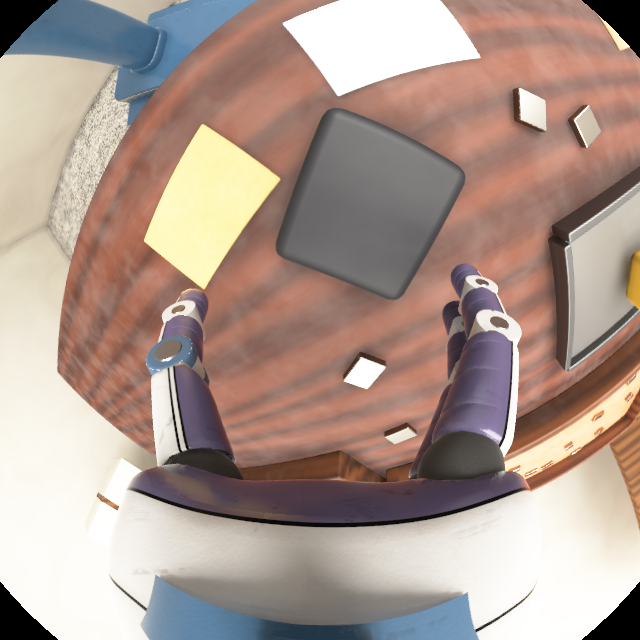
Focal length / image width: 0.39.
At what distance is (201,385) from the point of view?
0.234 ft

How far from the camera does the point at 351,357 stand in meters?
0.242

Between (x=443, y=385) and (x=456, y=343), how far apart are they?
0.189 metres

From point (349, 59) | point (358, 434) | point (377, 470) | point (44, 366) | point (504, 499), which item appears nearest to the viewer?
point (504, 499)

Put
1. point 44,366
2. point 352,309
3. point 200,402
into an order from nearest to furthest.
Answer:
point 200,402, point 352,309, point 44,366

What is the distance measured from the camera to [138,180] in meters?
0.154

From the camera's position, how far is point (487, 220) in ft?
0.505

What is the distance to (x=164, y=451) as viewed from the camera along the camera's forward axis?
47mm

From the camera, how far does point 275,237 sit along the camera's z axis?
0.596ft

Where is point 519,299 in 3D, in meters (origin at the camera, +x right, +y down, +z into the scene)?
(0.193, -0.020, 0.187)

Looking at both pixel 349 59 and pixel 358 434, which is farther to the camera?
pixel 358 434

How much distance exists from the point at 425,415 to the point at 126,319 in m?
0.402

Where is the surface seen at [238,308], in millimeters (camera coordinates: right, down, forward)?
(-75, -11, 221)

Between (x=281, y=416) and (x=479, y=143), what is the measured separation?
36.0 cm

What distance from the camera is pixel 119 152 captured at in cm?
13.7

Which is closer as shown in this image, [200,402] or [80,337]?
[200,402]

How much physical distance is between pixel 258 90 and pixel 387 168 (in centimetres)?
10.9

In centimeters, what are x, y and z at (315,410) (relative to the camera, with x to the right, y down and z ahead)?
(-0.6, 11.3, 29.7)

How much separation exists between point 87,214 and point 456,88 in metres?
0.360

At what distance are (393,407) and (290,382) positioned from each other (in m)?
0.129

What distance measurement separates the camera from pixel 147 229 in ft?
0.594

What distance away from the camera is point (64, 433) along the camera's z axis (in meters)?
0.699

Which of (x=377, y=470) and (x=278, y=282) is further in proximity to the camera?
(x=377, y=470)
